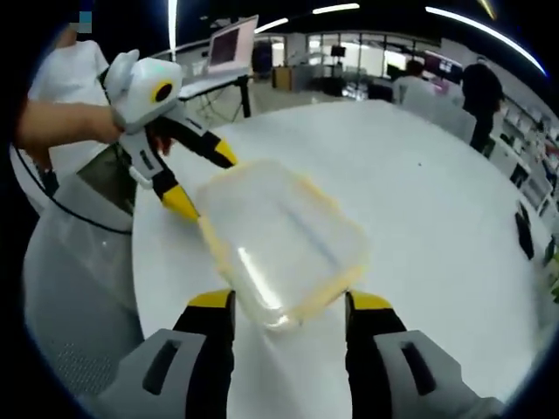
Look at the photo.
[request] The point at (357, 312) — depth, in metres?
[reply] The depth is 0.078 m.
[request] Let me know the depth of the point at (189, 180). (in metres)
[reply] I'd estimate 0.328 m.
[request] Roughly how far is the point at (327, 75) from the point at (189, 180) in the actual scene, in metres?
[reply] Around 5.212 m.
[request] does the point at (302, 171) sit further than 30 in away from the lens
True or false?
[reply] False
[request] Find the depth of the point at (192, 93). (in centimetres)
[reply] Estimated at 41.0 cm.
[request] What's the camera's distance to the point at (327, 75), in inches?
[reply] I'd estimate 153.7 in.
